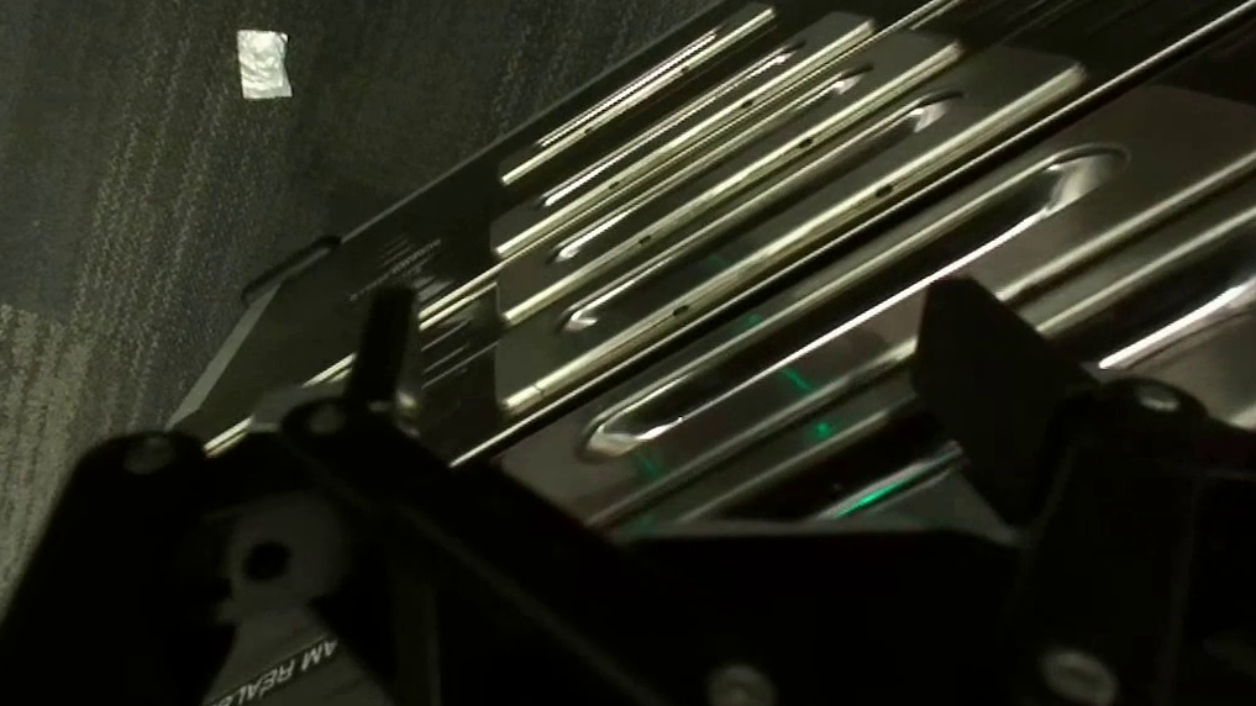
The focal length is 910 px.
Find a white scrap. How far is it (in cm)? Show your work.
Location: (264, 64)
Edges: (261, 29), (266, 98)
Size in the image = √((266 - 261)² + (98 - 29)²) = 69 px
Physical size ≈ 7.0 cm
Depth = focal length × physical size / size in the image = 910 × 7.0 / 69 = 92.3 cm
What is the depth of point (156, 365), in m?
1.030
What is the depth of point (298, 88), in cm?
94.9
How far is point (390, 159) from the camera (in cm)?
97.1
